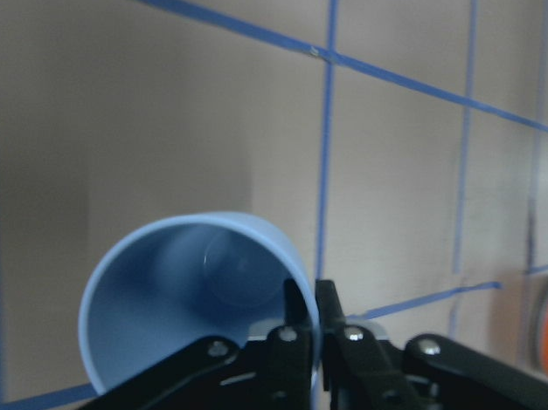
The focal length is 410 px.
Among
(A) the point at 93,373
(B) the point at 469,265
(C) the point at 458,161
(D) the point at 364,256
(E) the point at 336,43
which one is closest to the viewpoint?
(A) the point at 93,373

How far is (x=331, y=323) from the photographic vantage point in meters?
0.128

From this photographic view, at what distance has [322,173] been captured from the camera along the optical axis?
1.149 feet

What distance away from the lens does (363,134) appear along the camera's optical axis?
0.378m

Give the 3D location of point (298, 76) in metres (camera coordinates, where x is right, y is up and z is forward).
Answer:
(0.019, 0.102, 0.323)

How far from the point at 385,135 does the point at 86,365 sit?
33.3 cm

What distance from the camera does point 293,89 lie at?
0.321 meters

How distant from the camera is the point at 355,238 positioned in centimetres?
38.5

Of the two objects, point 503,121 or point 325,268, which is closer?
point 325,268

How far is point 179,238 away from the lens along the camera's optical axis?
0.208 m

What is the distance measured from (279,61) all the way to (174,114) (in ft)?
0.318

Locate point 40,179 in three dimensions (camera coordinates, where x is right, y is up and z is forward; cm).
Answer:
(-12.5, 1.4, 22.0)

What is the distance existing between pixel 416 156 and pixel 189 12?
0.279 metres

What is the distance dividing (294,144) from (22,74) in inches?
7.37

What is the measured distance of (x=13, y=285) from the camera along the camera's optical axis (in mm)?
217

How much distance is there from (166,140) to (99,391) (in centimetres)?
15.8

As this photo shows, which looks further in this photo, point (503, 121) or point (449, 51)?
point (503, 121)

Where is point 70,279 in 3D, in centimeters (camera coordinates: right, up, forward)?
(-11.6, -4.3, 23.4)

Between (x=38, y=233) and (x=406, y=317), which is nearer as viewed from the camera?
(x=38, y=233)

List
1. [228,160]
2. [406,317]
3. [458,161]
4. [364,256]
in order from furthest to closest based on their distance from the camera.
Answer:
[458,161] > [406,317] > [364,256] > [228,160]

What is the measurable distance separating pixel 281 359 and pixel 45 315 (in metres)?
0.181

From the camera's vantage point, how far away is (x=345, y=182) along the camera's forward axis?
1.211 ft

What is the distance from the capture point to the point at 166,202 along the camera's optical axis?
26.5cm
